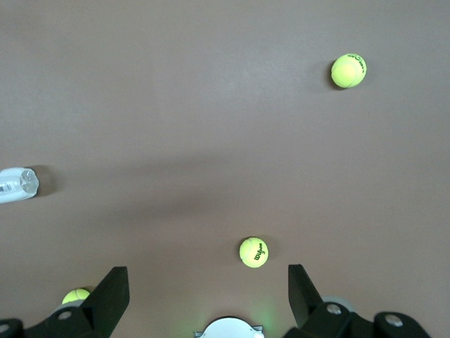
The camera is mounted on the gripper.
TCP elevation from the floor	47.9cm
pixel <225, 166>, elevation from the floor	0.0cm
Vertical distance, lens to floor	62.6cm
